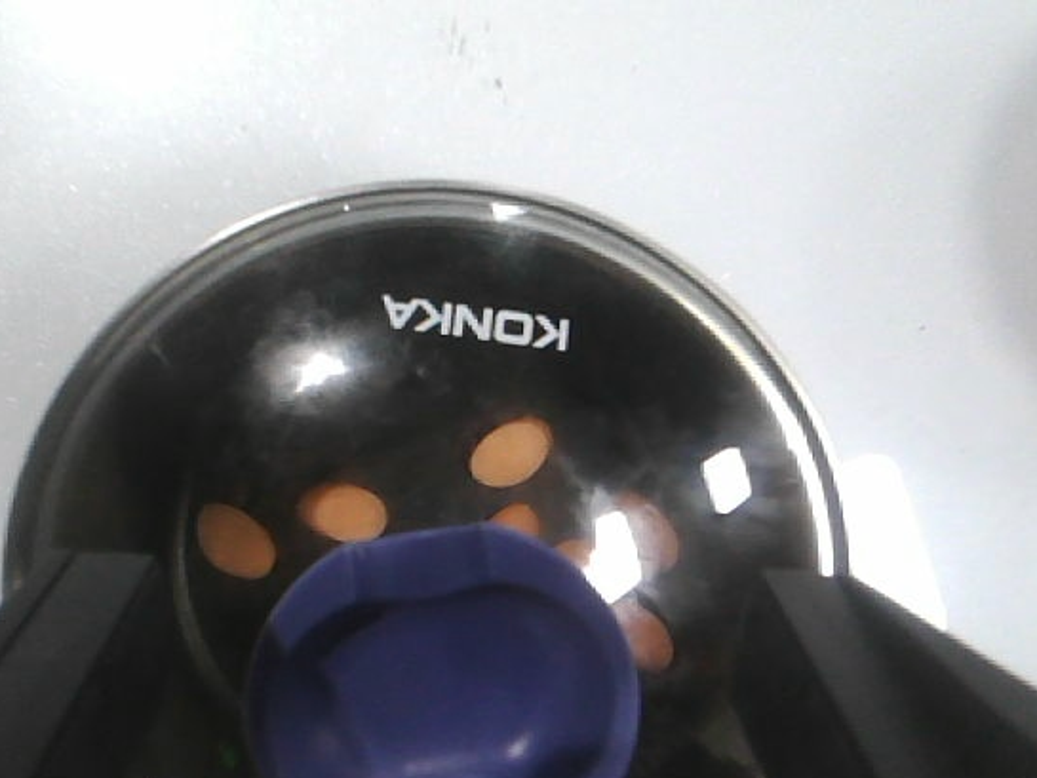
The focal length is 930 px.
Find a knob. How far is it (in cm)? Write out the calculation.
Position in the image: (444, 695)
Edges: (250, 746), (634, 667)
Apparent span = sqrt((634 - 250)**2 + (746 - 667)**2) = 392 px
Physical span ~ 6.1 cm
Depth = focal length * physical span / apparent span = 930 * 6.1 / 392 = 14.5 cm
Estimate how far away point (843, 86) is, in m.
0.283
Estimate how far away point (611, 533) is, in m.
0.268
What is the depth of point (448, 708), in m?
0.147
